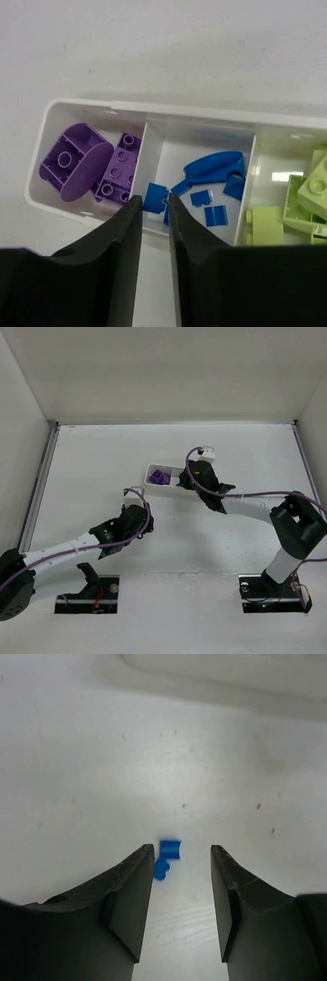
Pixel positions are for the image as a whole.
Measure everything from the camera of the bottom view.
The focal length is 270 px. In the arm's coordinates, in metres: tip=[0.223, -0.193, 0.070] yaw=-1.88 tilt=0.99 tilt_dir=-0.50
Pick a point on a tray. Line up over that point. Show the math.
Tray: at (250, 681)
Spot straight below the gripper: (166, 847)
Offset right in the image ~ 0.073 m
Offset up in the image ~ 0.144 m
Image right, in the arm's axes = (cos(yaw), sin(yaw)) = (cos(-1.88), sin(-1.88)) = (-0.304, -0.953)
Image up, in the arm's axes = (-sin(yaw), cos(yaw)) = (0.953, -0.304)
Move = offset right * image right + offset up * image up = 0.073 * (-0.304, -0.953) + 0.144 * (0.953, -0.304) = (0.115, -0.113) m
New position = tip + move = (0.223, -0.193) + (0.115, -0.113) = (0.338, -0.306) m
Length of the move = sqrt(0.115**2 + (-0.113)**2) = 0.161 m
Already lined up (within 0.02 m)? 0.161 >= 0.02, so no
